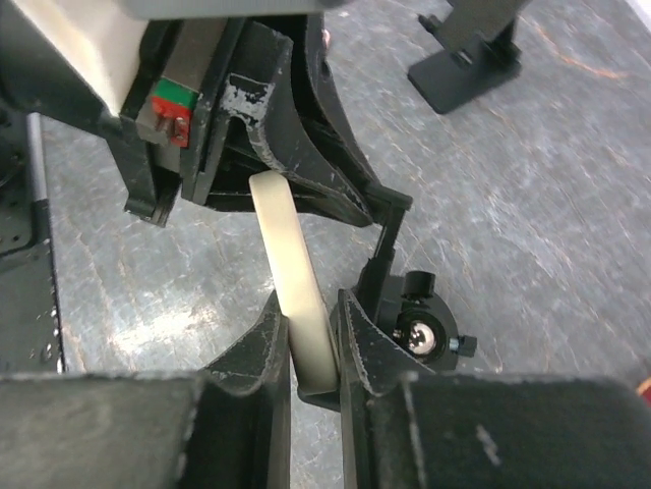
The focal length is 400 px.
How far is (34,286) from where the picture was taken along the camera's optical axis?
381 mm

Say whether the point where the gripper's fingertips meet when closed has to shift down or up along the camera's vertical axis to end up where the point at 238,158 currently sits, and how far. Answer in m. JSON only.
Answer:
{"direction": "up", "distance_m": 0.054}

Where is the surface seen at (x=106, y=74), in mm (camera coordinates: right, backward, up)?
(-39, -71, 30)

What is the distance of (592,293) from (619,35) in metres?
0.32

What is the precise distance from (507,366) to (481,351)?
24mm

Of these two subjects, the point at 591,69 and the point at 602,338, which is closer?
the point at 602,338

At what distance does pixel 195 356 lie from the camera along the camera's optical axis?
1.174 ft

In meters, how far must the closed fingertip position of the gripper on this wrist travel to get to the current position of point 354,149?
0.06

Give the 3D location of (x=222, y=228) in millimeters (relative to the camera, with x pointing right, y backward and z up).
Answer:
(-101, -397, 16)

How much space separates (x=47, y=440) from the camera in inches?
1.20

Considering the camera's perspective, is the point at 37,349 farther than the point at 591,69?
No

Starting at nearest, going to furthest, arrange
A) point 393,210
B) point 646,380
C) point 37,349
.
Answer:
point 393,210 < point 646,380 < point 37,349

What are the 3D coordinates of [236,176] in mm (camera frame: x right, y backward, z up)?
(-34, -157, 27)

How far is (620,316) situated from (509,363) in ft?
0.38

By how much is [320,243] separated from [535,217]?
21.4 centimetres

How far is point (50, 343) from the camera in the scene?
1.196ft

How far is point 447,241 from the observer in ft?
1.26

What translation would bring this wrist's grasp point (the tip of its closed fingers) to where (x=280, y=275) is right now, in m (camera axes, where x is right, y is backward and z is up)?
(-0.011, 0.031, 0.012)

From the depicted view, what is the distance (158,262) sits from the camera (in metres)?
0.39

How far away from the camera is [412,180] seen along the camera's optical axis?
0.41m

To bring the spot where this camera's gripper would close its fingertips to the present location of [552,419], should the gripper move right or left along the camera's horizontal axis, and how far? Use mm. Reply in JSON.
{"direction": "right", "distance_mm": 20}

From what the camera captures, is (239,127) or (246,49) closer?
(246,49)

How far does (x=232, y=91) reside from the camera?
8.5 cm

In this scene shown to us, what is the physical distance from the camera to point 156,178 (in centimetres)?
12.8

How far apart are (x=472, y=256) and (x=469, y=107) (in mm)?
171

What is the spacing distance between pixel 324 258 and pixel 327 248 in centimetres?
1.0

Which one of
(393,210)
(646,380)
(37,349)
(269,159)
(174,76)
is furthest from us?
(37,349)
